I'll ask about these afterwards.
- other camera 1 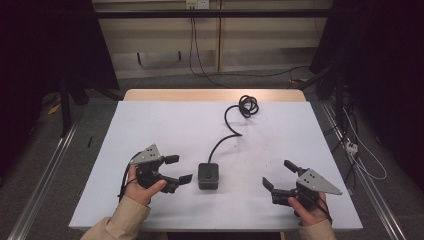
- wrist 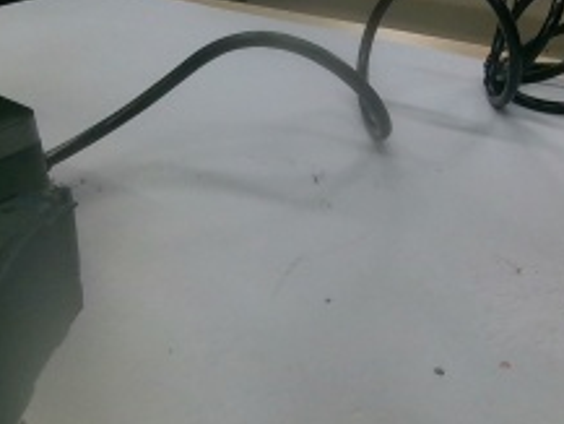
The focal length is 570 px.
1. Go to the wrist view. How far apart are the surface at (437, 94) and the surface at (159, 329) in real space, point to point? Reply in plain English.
25.0 centimeters or so.
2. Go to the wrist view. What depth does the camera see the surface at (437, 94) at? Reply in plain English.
I'd say 36.5 centimeters.
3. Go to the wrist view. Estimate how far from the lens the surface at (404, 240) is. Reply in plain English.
About 23.8 centimeters.
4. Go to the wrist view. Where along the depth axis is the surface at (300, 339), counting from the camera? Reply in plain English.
Approximately 19.3 centimeters.
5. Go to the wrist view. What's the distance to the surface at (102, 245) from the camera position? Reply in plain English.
It's about 23.6 centimeters away.
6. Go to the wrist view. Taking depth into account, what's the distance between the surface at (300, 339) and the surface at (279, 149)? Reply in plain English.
Looks like 13.6 centimeters.
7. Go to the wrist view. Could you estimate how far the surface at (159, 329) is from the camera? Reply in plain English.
I'd estimate 19.7 centimeters.
